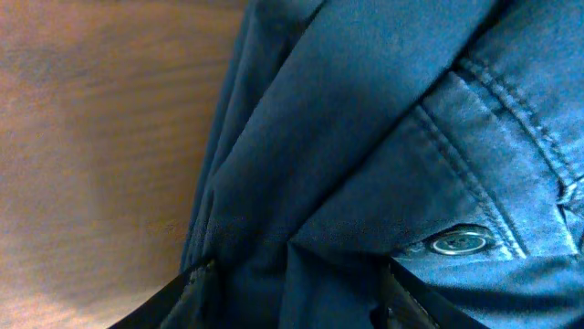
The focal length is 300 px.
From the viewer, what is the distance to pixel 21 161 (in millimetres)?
84

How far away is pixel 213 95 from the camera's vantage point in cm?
9.2

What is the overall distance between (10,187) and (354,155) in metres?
0.10

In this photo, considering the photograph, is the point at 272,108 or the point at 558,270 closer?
the point at 272,108

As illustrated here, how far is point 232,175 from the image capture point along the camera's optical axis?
0.09 metres

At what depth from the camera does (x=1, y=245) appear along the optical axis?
0.281ft

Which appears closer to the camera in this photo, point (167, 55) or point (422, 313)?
point (422, 313)

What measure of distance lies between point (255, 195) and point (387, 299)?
0.156 feet

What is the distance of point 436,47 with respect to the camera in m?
0.09

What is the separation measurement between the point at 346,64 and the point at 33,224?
0.10 m

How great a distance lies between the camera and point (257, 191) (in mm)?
94

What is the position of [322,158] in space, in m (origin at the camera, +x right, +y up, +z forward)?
(0.009, 0.002, 0.093)

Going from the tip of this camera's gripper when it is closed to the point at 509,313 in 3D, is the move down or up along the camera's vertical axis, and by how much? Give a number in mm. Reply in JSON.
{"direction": "down", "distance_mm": 27}

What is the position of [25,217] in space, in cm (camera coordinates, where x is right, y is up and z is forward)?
(-7.9, -1.5, 8.6)

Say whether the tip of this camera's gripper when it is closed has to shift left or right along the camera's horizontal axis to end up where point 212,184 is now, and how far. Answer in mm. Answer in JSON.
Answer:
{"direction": "left", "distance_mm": 25}

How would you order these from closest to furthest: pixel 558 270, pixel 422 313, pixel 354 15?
pixel 422 313 → pixel 354 15 → pixel 558 270

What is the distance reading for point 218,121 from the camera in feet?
0.31

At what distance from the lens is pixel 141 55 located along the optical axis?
8.6 cm

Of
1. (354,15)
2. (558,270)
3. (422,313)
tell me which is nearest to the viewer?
(422,313)

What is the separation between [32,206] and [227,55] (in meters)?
0.07

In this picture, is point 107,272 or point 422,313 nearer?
point 422,313

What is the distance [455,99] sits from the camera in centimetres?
8.6

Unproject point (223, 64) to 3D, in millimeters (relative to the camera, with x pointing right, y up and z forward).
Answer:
(-22, 31, 91)

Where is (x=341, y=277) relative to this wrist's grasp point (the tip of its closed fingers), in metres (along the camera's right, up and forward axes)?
(0.017, -0.003, 0.003)

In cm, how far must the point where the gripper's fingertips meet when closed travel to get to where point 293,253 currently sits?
0.5

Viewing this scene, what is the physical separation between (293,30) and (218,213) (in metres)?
0.06

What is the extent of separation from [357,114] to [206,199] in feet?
0.18
